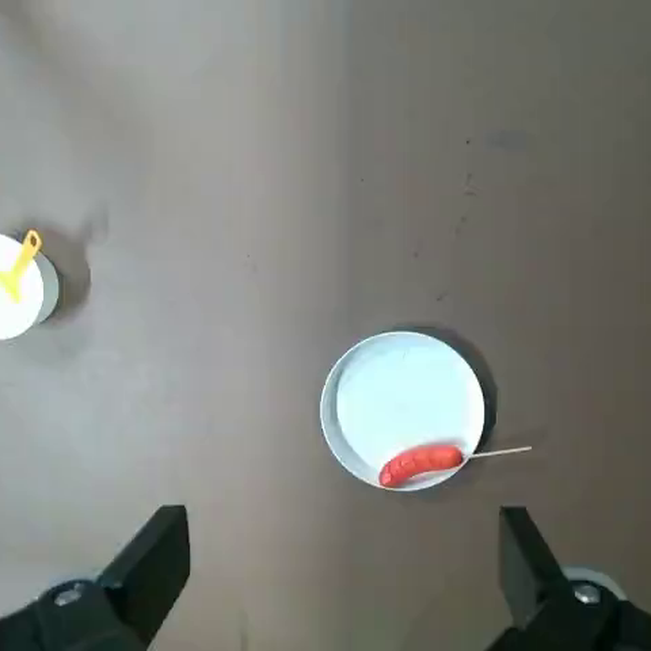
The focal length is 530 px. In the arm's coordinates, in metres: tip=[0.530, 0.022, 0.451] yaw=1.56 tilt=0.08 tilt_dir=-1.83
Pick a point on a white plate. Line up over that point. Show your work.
White plate: pixel (399, 392)
Spot straight below the gripper: (401, 338)
Gap right in the picture ≈ -0.002 m
Gap up in the picture ≈ -0.063 m
Picture right, in the arm's axes = (cos(yaw), sin(yaw)) = (cos(1.56), sin(1.56)) = (0.011, 1.000)
Picture up, in the arm's axes = (-sin(yaw), cos(yaw)) = (-1.000, 0.011)
Move = gap right * picture right + gap up * picture up = -0.002 * (0.011, 1.000) + (-0.063) * (-1.000, 0.011) = (0.063, -0.003) m
Goal = tip + move = (0.530, 0.022) + (0.063, -0.003) = (0.593, 0.019) m
Distance to move = sqrt(0.063^2 + (-0.003)^2) = 0.063 m
Lined up to begin with (within 0.02 m)? 0.063 >= 0.02, so no
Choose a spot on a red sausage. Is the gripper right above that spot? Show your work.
Red sausage: pixel (426, 457)
Spot straight below the gripper: (401, 338)
Gap right in the picture ≈ 0.028 m
Gap up in the picture ≈ -0.133 m
Picture right, in the arm's axes = (cos(yaw), sin(yaw)) = (cos(1.56), sin(1.56)) = (0.011, 1.000)
Picture up, in the arm's axes = (-sin(yaw), cos(yaw)) = (-1.000, 0.011)
Move = gap right * picture right + gap up * picture up = 0.028 * (0.011, 1.000) + (-0.133) * (-1.000, 0.011) = (0.133, 0.027) m
Goal = tip + move = (0.530, 0.022) + (0.133, 0.027) = (0.663, 0.049) m
Distance to move = sqrt(0.133^2 + 0.027^2) = 0.136 m
Lined up (within 0.02 m)? 0.136 >= 0.02, so no
